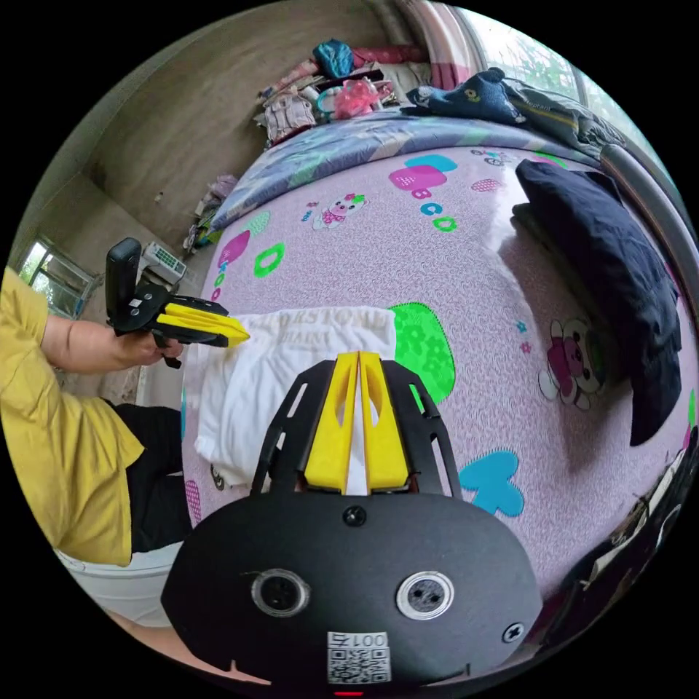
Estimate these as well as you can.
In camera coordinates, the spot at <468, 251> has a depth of 269 millimeters.
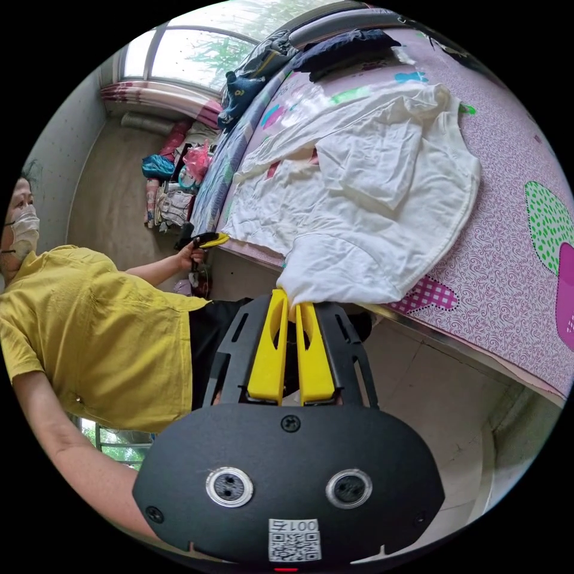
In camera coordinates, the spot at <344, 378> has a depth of 63 millimeters.
